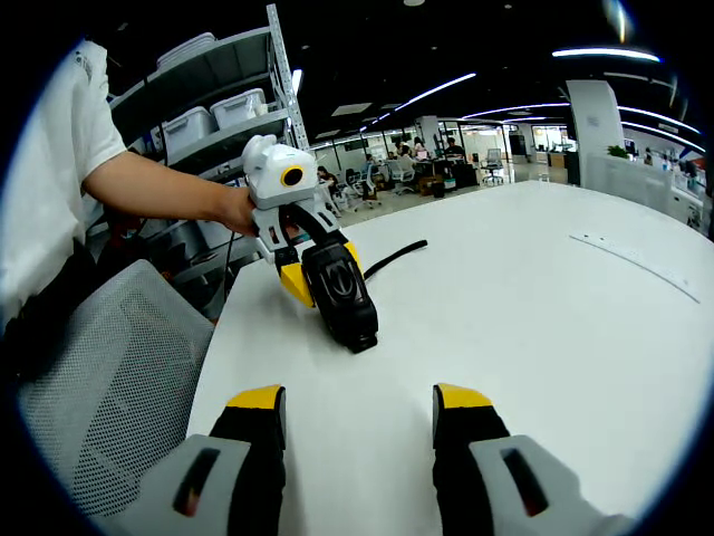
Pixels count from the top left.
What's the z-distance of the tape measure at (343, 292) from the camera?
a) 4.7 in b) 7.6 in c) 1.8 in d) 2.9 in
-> b
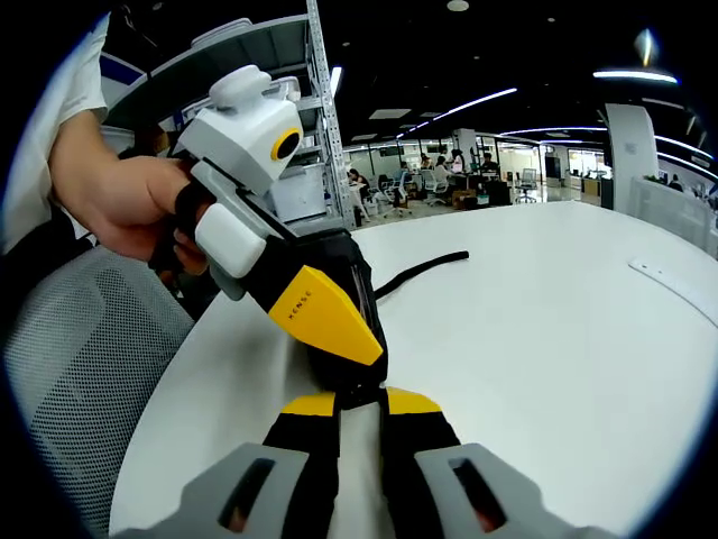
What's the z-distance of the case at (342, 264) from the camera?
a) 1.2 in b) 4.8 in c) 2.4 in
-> b
